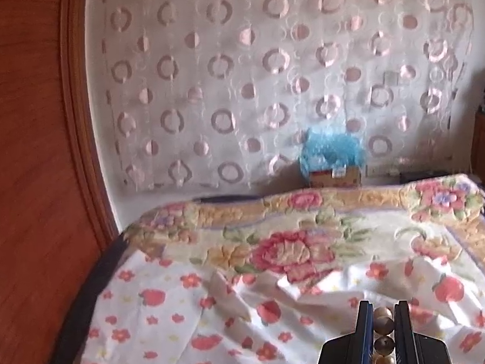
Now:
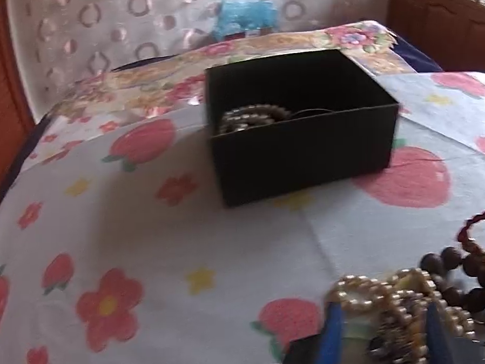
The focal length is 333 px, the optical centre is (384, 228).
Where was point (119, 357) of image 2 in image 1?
out of view
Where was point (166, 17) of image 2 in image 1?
[250, 139]
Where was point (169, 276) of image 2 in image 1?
out of view
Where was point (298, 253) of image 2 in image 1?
out of view
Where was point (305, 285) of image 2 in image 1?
out of view
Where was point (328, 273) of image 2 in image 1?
out of view
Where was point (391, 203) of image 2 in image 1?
out of view
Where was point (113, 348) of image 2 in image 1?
out of view
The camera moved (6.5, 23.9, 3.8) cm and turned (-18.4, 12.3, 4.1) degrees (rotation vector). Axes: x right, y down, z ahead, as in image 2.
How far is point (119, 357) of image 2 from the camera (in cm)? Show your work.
Same point in image 1: out of view, so can't triangulate
Estimated depth: about 12.7 cm
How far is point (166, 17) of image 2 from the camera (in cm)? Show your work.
Same point in image 1: (250, 139)
Lens distortion: too large to triangulate
Estimated depth: about 129.2 cm
